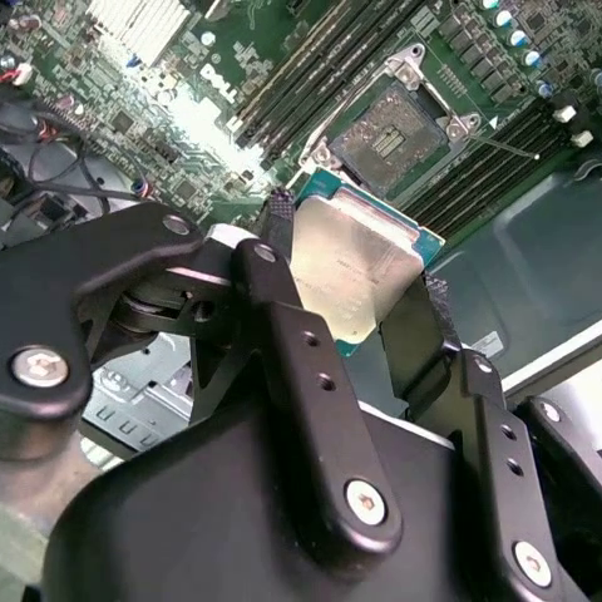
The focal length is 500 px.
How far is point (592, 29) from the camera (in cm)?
28.1
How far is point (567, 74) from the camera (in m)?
0.294
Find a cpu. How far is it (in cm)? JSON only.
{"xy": [349, 270], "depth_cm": 14.8}
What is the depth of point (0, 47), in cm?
30.4
